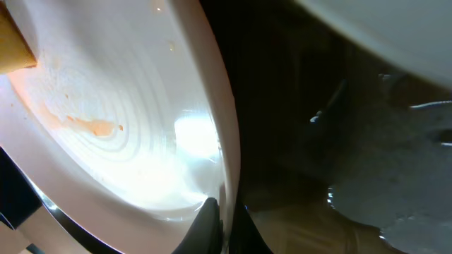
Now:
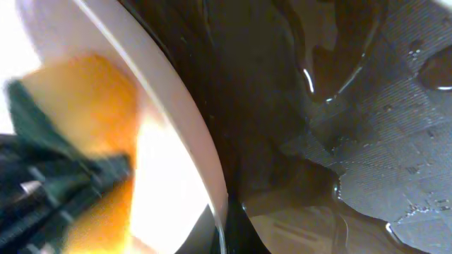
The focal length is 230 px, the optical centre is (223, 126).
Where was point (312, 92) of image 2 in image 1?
moved
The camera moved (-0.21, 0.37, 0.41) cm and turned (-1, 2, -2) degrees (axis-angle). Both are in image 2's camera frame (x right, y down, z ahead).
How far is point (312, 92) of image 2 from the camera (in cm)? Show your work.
Match in image 1: it moved, so can't triangulate
Depth ≈ 6.2 cm
